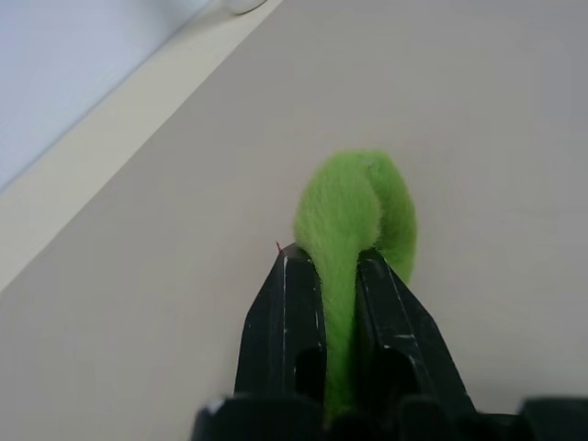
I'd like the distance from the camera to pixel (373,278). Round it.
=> 7 centimetres
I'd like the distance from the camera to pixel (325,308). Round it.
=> 7 centimetres
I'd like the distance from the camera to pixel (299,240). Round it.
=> 8 centimetres
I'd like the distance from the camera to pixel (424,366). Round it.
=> 6 centimetres
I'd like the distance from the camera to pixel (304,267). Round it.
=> 7 centimetres
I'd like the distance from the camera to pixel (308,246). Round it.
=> 8 centimetres
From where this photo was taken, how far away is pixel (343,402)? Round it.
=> 7 centimetres
